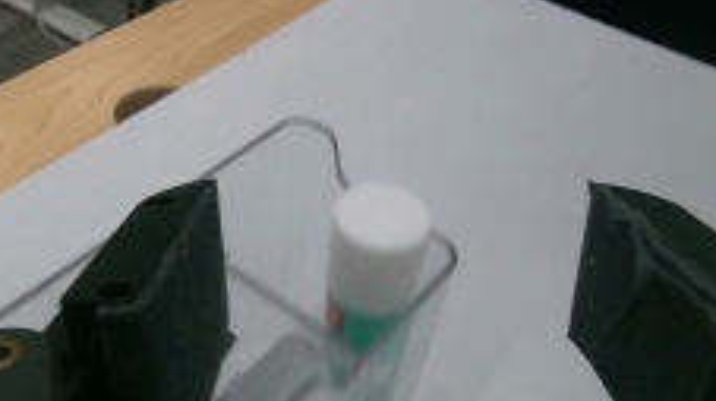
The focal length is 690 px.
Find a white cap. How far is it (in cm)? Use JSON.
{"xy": [383, 219], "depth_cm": 18.5}
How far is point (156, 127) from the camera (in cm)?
34.5
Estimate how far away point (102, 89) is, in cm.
39.4
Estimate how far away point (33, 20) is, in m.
1.527
